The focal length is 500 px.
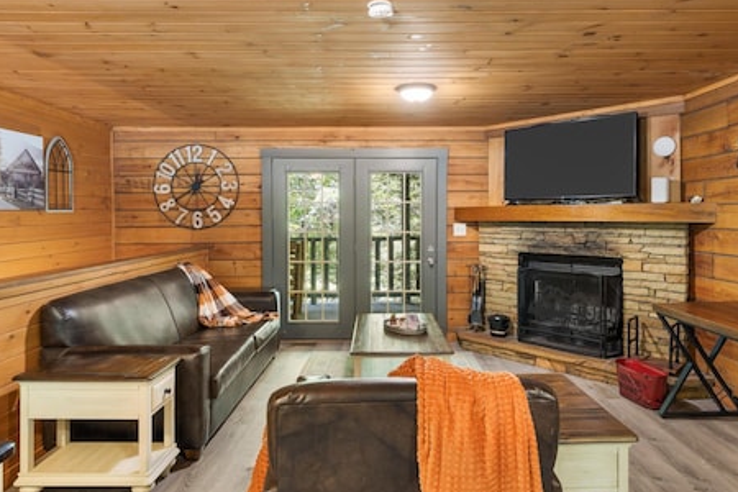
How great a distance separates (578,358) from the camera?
4191 mm

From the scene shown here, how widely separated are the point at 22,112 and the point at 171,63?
174cm

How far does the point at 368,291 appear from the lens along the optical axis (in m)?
5.24

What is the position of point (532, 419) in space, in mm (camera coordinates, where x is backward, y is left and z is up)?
(-1383, -447, -470)

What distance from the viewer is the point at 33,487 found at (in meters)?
2.48

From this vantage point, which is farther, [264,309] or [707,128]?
[264,309]

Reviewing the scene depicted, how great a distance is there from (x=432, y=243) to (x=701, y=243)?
237 cm

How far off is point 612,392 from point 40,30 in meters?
4.29

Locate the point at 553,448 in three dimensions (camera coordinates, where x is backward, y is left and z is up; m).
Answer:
(-1.43, -0.52, -0.57)

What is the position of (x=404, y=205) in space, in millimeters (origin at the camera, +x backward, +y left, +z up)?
(-5203, -371, 420)

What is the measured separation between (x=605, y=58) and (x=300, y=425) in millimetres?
2709

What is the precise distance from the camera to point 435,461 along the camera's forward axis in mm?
1363

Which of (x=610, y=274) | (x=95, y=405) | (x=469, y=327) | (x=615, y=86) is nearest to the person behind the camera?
(x=95, y=405)

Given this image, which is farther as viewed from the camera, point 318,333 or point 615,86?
point 318,333

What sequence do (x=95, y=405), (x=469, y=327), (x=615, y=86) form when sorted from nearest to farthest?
(x=95, y=405)
(x=615, y=86)
(x=469, y=327)

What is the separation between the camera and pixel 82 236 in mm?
4777

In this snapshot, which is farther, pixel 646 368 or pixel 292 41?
pixel 646 368

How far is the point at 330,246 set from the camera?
5246 mm

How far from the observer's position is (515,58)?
2909 mm

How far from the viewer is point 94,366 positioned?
253 cm

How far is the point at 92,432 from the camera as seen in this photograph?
281 cm

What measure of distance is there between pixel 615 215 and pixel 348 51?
2.48 m

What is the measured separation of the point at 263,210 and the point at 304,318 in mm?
1204
